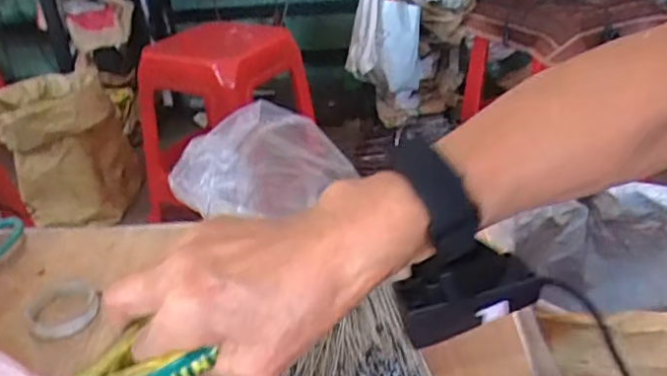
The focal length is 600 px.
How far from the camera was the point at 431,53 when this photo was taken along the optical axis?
2072mm

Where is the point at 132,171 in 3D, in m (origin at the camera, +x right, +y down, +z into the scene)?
(-0.580, -0.048, 1.732)

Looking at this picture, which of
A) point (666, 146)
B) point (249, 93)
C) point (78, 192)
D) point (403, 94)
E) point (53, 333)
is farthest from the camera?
point (403, 94)

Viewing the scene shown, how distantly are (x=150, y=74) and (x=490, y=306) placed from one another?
131.6 cm

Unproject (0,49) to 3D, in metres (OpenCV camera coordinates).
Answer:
(-1.318, -0.546, 2.359)

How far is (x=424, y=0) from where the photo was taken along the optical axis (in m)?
2.008

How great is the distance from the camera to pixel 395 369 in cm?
33.7

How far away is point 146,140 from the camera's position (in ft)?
5.201

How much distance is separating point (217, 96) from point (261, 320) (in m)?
1.217

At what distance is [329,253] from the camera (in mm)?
277

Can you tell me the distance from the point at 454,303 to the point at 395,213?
55mm

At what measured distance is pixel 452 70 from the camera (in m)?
2.181

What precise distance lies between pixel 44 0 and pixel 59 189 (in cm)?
73.0

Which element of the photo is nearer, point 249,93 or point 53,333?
point 53,333

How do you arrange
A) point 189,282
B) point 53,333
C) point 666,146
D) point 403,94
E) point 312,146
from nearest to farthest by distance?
1. point 189,282
2. point 666,146
3. point 53,333
4. point 312,146
5. point 403,94

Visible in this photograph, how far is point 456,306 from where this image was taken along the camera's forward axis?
298mm

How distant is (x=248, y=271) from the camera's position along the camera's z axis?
0.274 m

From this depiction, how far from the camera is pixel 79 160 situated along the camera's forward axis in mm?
1596

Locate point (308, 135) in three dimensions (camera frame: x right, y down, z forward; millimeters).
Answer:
(-18, -39, 446)

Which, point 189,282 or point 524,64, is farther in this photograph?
point 524,64

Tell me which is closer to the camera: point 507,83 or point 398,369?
point 398,369

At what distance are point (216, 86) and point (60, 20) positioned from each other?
92.0 cm

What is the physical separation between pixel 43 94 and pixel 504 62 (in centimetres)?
146.3
